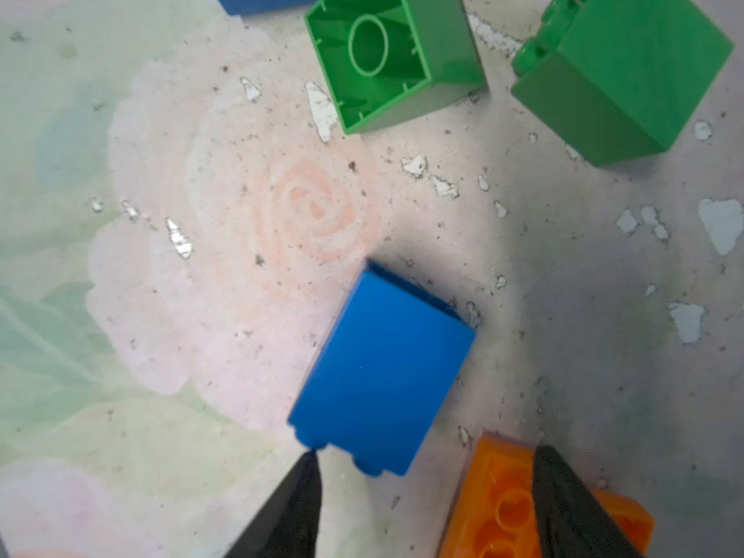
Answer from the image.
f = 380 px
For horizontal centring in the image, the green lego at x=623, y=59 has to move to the left.
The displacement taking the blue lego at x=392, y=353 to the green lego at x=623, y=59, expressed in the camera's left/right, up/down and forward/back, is 5.7 cm to the right, 7.0 cm up and 1.0 cm back.
